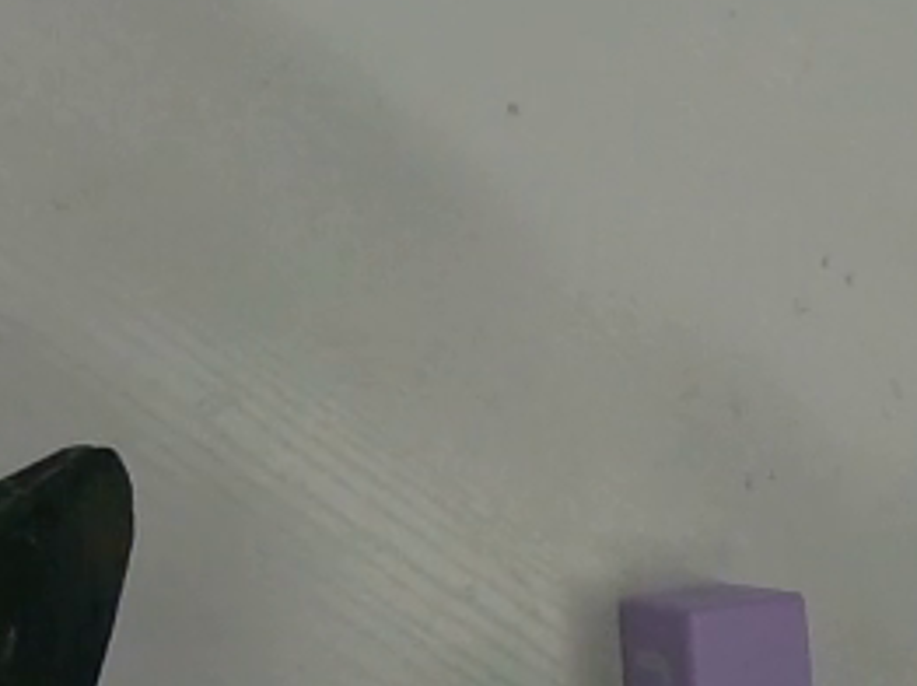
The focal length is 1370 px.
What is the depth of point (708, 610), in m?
0.278
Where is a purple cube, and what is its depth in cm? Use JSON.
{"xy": [712, 656], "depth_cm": 27.5}
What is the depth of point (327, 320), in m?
0.278
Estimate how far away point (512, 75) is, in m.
0.303
